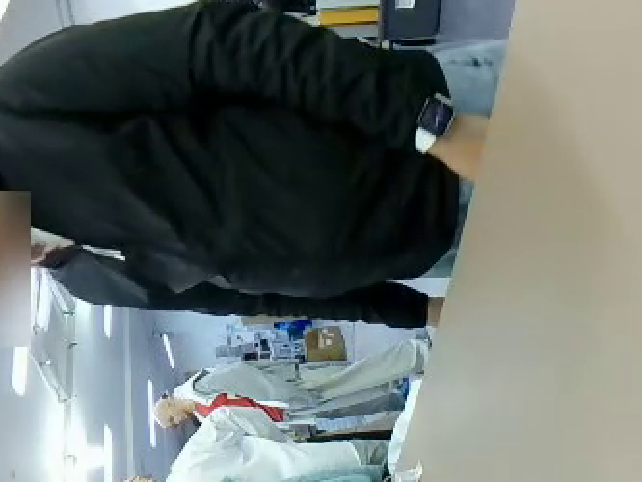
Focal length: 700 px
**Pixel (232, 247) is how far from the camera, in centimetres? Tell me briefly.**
The picture puts pixel (232, 247) at a depth of 92.6 cm.

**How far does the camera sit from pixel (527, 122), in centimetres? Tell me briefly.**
Pixel (527, 122) sits 66.2 cm from the camera.

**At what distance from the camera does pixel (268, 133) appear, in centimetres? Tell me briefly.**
Pixel (268, 133) is at a depth of 90.3 cm.

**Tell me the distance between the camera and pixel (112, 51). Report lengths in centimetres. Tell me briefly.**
Along the camera's viewing axis, pixel (112, 51) is 86.5 cm out.

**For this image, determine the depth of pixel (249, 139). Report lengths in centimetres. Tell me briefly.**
In camera coordinates, pixel (249, 139) has a depth of 90.3 cm.

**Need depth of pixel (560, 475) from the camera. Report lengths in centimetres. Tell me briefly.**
The picture puts pixel (560, 475) at a depth of 63.8 cm.

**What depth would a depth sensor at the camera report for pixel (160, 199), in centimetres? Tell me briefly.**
The camera is separated from pixel (160, 199) by 89.2 cm.

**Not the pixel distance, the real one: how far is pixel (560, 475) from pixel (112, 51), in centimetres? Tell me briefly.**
distance from pixel (560, 475) to pixel (112, 51) is roughly 73.5 cm

